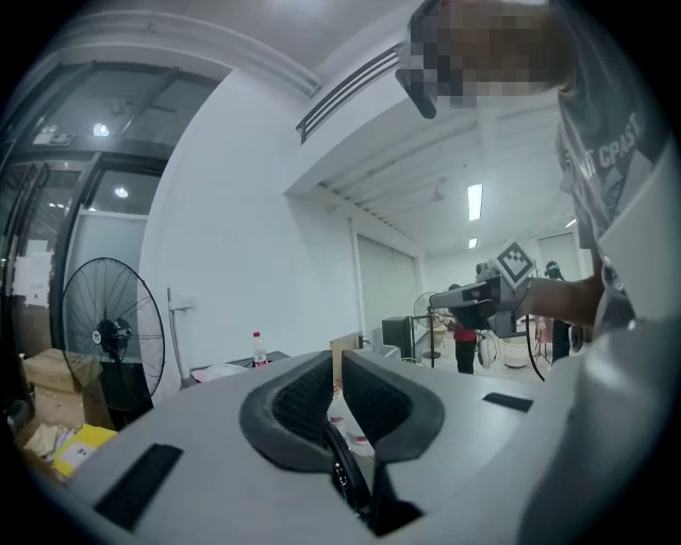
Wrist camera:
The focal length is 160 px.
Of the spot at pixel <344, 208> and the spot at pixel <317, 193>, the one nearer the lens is the spot at pixel <317, 193>.
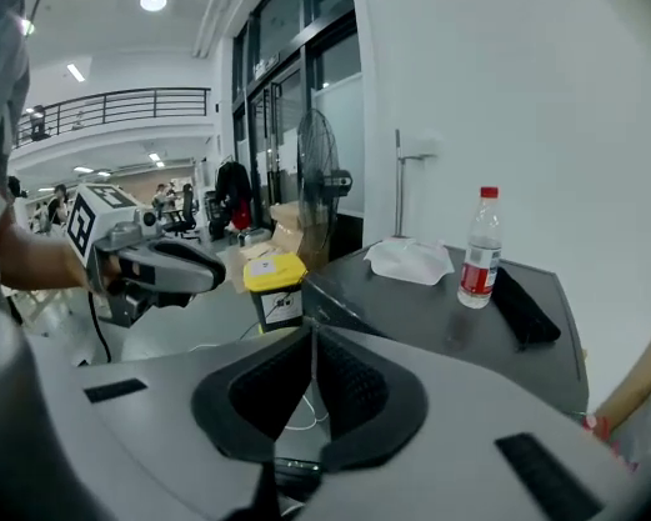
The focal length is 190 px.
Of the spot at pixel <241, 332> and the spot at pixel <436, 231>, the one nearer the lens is the spot at pixel <436, 231>.
